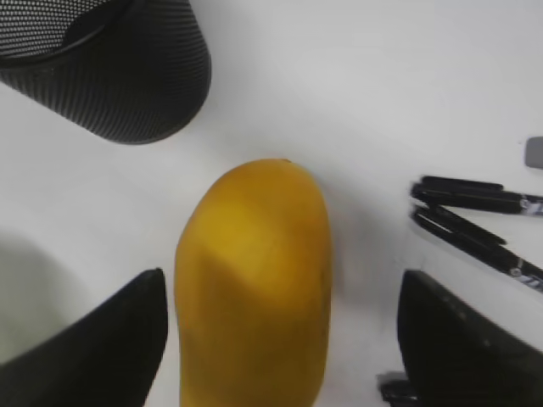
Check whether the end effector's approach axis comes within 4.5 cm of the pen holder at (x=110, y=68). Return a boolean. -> false
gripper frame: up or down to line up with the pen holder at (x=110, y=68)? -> up
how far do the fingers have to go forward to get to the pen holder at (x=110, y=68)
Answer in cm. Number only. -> 3
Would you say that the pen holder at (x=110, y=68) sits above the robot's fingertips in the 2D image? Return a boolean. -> true
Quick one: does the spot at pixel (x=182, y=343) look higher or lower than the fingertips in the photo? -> lower
